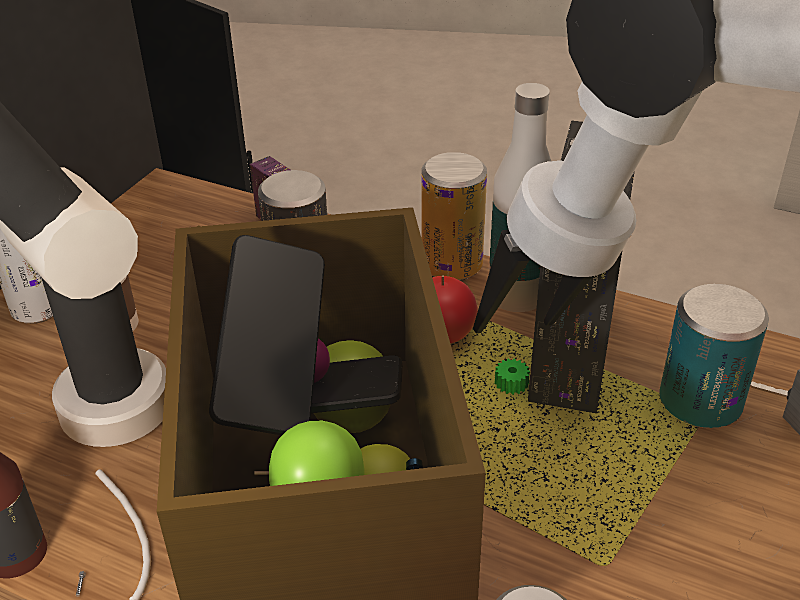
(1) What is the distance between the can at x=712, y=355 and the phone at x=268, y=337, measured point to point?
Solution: roughly 36 cm
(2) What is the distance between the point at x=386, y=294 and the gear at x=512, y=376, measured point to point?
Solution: roughly 14 cm
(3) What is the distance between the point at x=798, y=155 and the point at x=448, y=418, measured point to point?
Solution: roughly 223 cm
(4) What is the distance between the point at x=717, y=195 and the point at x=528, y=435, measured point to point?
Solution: roughly 211 cm
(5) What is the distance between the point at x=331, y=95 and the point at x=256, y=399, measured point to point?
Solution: roughly 268 cm
